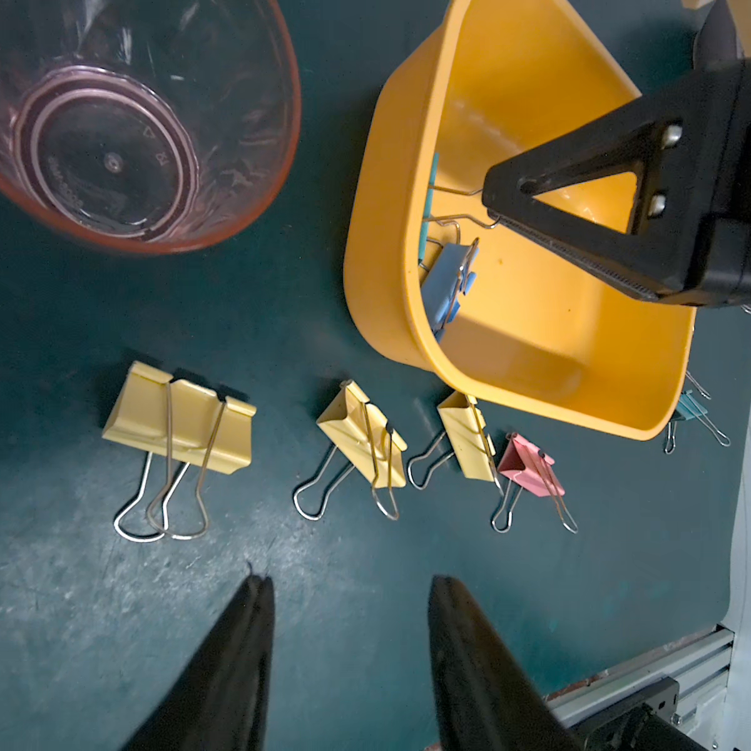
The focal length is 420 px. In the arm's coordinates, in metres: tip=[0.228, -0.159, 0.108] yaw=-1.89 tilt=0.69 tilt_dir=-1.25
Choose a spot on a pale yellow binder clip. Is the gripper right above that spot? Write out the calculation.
Pale yellow binder clip: at (174, 418)
Spot straight below the gripper: (220, 473)
Offset right in the image: about -0.020 m
Offset up in the image: about 0.027 m
Image right, in the arm's axes = (cos(yaw), sin(yaw)) = (cos(-1.89), sin(-1.89)) = (-0.314, -0.949)
Image up, in the arm's axes = (-sin(yaw), cos(yaw)) = (0.949, -0.314)
Move = offset right * image right + offset up * image up = -0.020 * (-0.314, -0.949) + 0.027 * (0.949, -0.314) = (0.032, 0.011) m
Target = tip + move = (0.228, -0.159) + (0.032, 0.011) = (0.260, -0.148) m
Distance to move = sqrt(0.032^2 + 0.011^2) = 0.034 m
Lined up (within 0.02 m)? 0.034 >= 0.02, so no
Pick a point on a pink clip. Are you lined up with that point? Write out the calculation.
Pink clip: at (524, 465)
Spot straight below the gripper: (220, 473)
Offset right in the image: about 0.193 m
Offset up in the image: about -0.026 m
Image right, in the arm's axes = (cos(yaw), sin(yaw)) = (cos(-1.89), sin(-1.89)) = (-0.314, -0.949)
Image up, in the arm's axes = (-sin(yaw), cos(yaw)) = (0.949, -0.314)
Move = offset right * image right + offset up * image up = 0.193 * (-0.314, -0.949) + (-0.026) * (0.949, -0.314) = (-0.085, -0.175) m
Target = tip + move = (0.228, -0.159) + (-0.085, -0.175) = (0.143, -0.334) m
Distance to move = sqrt((-0.085)^2 + (-0.175)^2) = 0.195 m
Lined up (within 0.02 m)? 0.195 >= 0.02, so no
